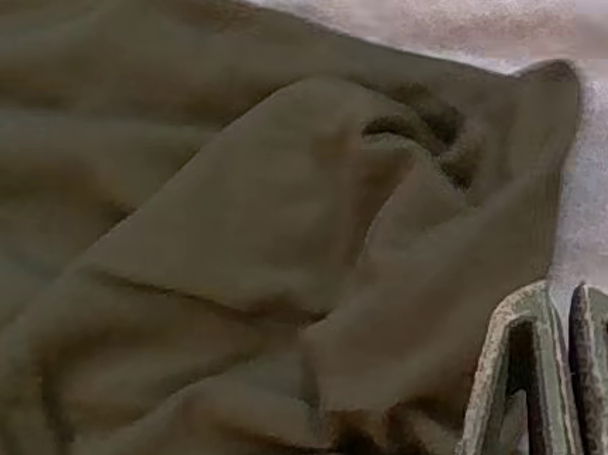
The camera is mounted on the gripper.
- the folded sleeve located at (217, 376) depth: 247 millimetres
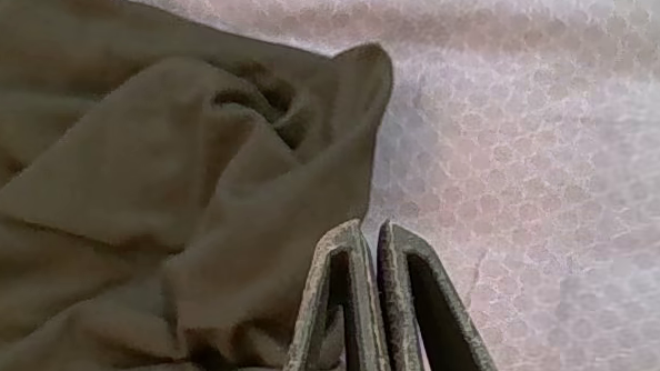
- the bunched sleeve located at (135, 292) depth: 230 millimetres
